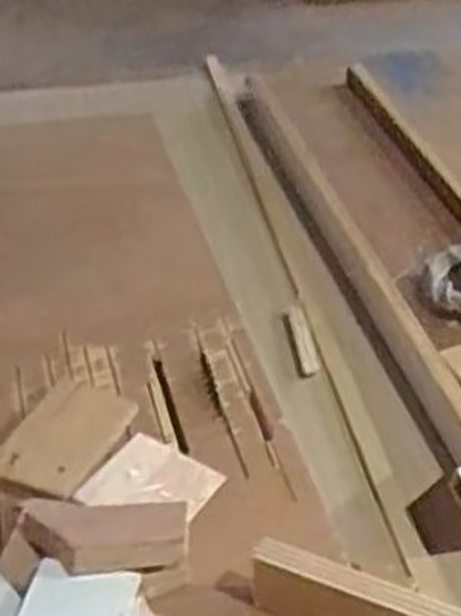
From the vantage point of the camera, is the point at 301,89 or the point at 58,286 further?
the point at 301,89

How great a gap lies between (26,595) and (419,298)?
42.7 cm

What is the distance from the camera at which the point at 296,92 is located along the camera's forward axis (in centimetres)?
114.5

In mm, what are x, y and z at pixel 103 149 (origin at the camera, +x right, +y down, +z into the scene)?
(-138, -173, 1005)

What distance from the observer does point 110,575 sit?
56.6 centimetres

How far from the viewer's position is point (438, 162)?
1.049 meters

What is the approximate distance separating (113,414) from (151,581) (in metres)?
0.156

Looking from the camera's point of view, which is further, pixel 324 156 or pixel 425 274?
pixel 324 156

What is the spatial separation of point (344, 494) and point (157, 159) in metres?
0.497

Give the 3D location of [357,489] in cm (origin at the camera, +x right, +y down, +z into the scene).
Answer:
(9.5, 13.5, 66.2)

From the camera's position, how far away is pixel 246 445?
68.7 centimetres

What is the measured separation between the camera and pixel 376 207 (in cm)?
101.5

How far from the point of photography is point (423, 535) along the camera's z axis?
0.629 m

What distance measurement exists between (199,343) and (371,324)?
155mm

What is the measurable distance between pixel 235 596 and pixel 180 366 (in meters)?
0.228

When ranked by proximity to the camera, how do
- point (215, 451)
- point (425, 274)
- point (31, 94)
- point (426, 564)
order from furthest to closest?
point (31, 94)
point (425, 274)
point (215, 451)
point (426, 564)

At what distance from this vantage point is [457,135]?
1087 mm

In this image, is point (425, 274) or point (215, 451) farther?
point (425, 274)

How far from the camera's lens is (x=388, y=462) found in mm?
682

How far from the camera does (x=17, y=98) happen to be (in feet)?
3.502

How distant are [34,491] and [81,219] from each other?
1.258 feet

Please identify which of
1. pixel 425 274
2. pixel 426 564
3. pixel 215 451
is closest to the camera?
pixel 426 564

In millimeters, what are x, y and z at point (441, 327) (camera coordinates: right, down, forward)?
(187, 17, 787)
